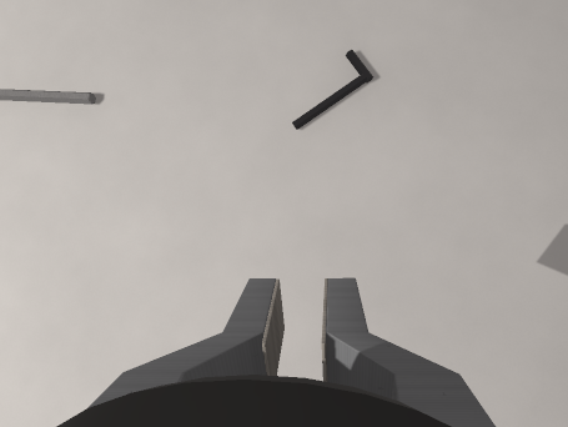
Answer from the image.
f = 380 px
distance from pixel (x=408, y=117) to the hex key at (x=338, y=94)? (Unit: cm)
4.1 cm
what's the real distance pixel (x=249, y=107) to pixel (x=91, y=115)
(Unit: cm)
9.5 cm
If I'm looking through this camera, how far away is the hex key at (x=338, y=94)? (Unit: cm)
20.8 cm
Tell me the distance from the camera to pixel (x=408, y=117). (Unit: cm)
20.4 cm
Measure pixel (x=63, y=249) to pixel (x=131, y=267), straight line. (Unit: cm)
4.3 cm
Am I right that pixel (x=63, y=249) is closer to the camera than pixel (x=320, y=365), or not? (yes/no)
no
Estimate depth: pixel (x=131, y=267). (Unit: cm)
22.3 cm
Please compute the straight-line distance between pixel (x=320, y=365) and pixel (x=86, y=405). (Unit: cm)
12.8 cm
